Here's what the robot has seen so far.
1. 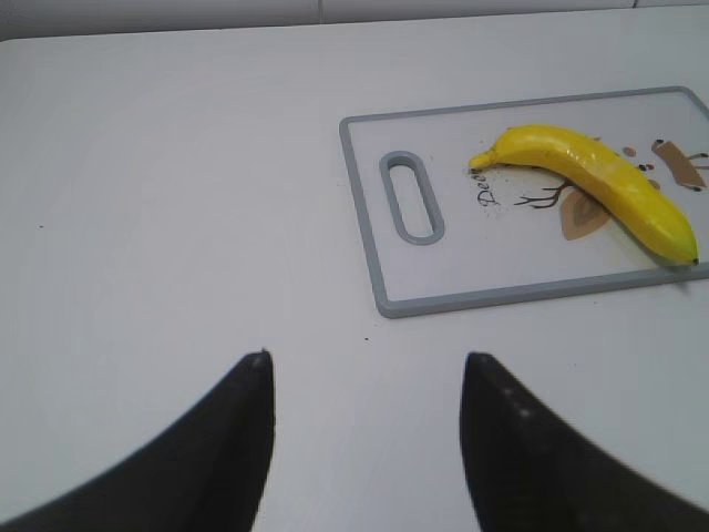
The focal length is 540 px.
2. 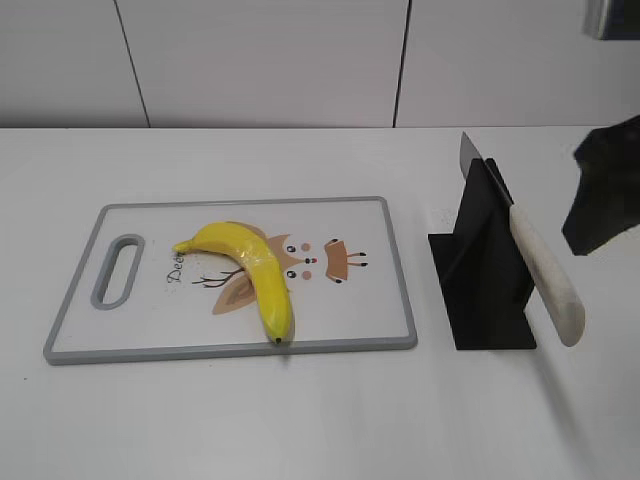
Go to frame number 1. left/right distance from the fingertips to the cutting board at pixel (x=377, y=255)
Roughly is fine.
Right: 11 millimeters
